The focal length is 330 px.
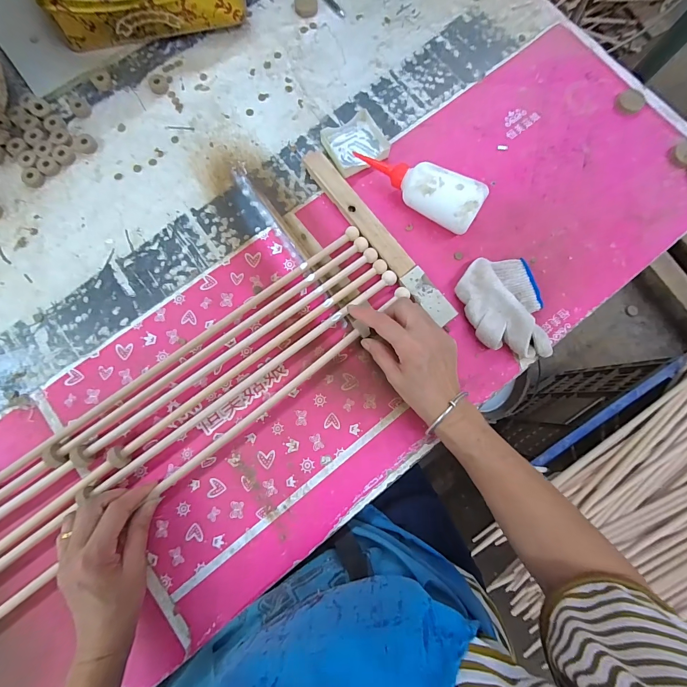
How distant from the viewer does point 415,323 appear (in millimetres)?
347

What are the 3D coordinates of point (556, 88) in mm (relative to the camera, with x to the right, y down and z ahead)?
(313, -375, 479)

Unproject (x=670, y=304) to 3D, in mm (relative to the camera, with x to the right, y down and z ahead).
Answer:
(1037, -123, 1035)

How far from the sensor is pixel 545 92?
0.479 metres

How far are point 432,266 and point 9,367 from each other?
54.9cm

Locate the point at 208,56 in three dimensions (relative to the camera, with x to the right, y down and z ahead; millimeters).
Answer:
(-200, -426, 484)

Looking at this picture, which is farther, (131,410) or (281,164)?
(281,164)

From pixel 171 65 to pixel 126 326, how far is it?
395 millimetres

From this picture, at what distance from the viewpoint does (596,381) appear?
827 mm

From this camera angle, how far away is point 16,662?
34.7 centimetres

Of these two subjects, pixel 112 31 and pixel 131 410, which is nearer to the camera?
pixel 131 410

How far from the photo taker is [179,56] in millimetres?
486

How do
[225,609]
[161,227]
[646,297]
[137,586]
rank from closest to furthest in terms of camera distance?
[137,586]
[225,609]
[161,227]
[646,297]

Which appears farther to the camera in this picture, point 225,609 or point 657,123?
point 657,123

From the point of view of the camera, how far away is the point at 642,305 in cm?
109.2

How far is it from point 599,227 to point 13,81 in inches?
33.33

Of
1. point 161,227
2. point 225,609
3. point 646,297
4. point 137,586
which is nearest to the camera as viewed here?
point 137,586

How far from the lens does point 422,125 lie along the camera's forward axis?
470 mm

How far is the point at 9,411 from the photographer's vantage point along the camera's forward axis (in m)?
0.393

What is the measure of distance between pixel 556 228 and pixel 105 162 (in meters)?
0.629

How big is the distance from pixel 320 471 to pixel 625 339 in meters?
1.204

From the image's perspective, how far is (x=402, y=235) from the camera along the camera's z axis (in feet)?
1.453

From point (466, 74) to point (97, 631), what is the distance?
796 millimetres
